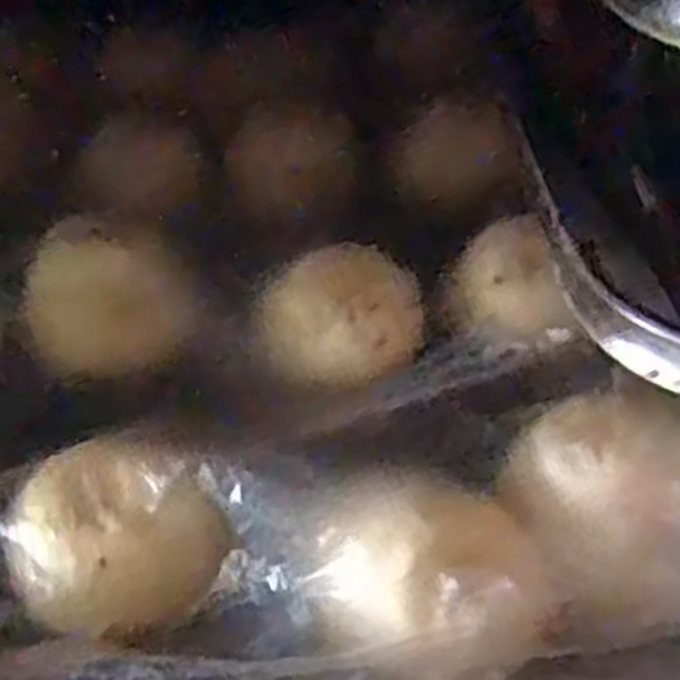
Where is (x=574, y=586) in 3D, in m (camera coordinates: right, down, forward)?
(0.069, 0.073, 0.311)

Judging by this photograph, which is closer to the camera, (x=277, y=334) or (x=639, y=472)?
(x=639, y=472)

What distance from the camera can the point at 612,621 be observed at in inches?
12.16

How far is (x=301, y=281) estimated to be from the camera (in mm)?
423

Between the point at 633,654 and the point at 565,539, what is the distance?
0.038m

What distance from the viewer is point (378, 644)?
0.990ft

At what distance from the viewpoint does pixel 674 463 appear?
32.2 centimetres

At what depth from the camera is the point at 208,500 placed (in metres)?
0.328

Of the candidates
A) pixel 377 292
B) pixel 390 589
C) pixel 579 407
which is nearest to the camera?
pixel 390 589

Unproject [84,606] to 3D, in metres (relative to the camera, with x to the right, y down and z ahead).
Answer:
(-0.077, 0.080, 0.319)

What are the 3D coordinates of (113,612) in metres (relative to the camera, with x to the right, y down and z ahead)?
(-0.070, 0.084, 0.325)

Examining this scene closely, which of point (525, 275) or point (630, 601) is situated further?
point (525, 275)

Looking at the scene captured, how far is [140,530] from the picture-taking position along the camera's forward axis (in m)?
0.325

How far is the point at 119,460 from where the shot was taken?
33.4cm

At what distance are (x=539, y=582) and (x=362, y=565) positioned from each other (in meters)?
0.053

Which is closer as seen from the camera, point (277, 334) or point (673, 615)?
point (673, 615)

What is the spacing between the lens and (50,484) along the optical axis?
13.12 inches

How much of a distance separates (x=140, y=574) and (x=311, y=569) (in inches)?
2.16

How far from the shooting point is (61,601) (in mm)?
316

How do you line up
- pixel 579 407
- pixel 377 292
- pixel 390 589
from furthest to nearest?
pixel 377 292 → pixel 579 407 → pixel 390 589

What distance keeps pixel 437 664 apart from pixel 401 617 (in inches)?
0.65

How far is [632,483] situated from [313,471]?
3.80 inches

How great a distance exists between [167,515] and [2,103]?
37.4cm
